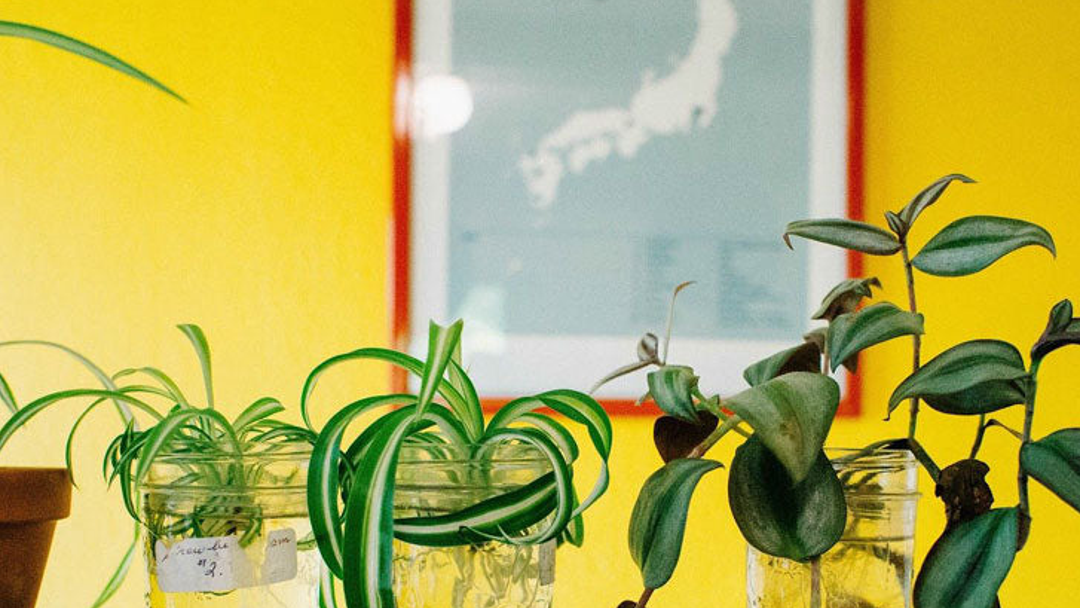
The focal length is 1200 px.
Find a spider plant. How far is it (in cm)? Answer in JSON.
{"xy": [452, 437], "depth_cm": 61.5}
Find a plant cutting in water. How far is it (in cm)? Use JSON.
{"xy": [804, 532], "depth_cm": 53.1}
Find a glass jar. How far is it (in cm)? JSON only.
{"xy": [473, 576], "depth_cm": 62.3}
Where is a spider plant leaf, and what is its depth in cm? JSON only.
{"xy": [373, 524], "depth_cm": 53.9}
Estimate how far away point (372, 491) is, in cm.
54.1
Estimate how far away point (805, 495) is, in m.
0.533
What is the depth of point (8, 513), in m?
0.603
